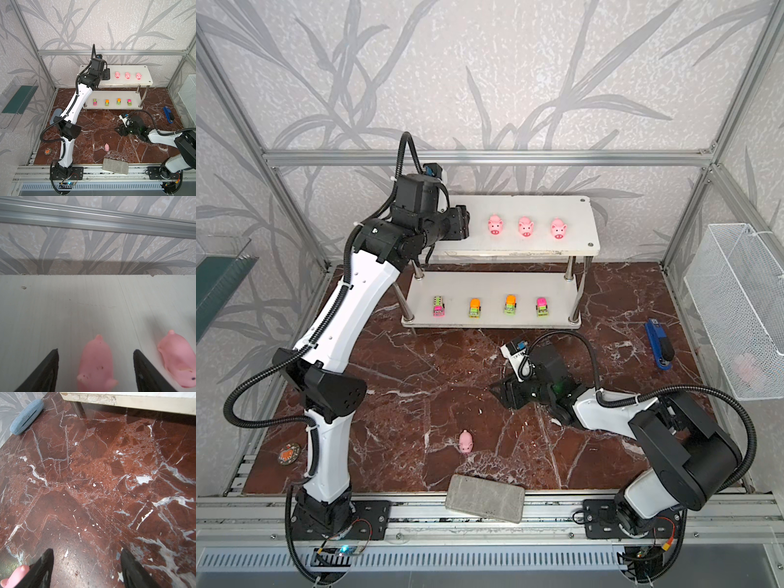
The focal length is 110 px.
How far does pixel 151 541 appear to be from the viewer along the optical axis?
14.2cm

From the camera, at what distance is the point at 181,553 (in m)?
0.130

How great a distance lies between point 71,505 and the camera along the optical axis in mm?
198

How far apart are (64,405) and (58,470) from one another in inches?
9.93

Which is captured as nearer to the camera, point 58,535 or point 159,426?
point 58,535

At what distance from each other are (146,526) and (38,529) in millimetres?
186

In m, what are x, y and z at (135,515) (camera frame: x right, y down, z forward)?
(0.050, 0.033, 0.159)

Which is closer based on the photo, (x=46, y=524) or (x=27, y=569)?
(x=27, y=569)

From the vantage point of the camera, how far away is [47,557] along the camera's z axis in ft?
0.251

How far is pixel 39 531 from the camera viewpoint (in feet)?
0.649

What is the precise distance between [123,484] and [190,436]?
0.114m

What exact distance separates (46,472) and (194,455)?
0.272 metres

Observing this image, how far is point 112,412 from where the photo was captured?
26.0 cm

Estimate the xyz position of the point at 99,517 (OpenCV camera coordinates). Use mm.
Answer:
(1, 40, 173)

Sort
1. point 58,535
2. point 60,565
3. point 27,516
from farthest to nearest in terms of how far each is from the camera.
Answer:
1. point 27,516
2. point 58,535
3. point 60,565

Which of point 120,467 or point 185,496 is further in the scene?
point 120,467

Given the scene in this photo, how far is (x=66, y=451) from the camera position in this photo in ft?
0.861

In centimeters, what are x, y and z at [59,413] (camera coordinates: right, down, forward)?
(-13.0, -23.6, 35.4)

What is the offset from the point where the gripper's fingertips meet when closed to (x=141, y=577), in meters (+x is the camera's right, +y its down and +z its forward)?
(0.036, -0.005, -0.028)

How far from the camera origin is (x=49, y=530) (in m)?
0.191

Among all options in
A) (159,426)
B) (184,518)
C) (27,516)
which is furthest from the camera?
(27,516)

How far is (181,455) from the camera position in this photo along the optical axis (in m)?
0.172

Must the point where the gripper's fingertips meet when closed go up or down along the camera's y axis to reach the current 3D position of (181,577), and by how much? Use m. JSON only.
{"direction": "down", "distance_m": 0.032}

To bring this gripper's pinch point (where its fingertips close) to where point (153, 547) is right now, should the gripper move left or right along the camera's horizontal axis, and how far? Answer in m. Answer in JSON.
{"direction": "right", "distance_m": 0.076}

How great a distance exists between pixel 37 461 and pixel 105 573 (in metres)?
0.287

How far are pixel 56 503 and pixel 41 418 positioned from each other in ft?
1.157

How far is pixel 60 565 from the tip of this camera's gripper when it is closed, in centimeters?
10.1
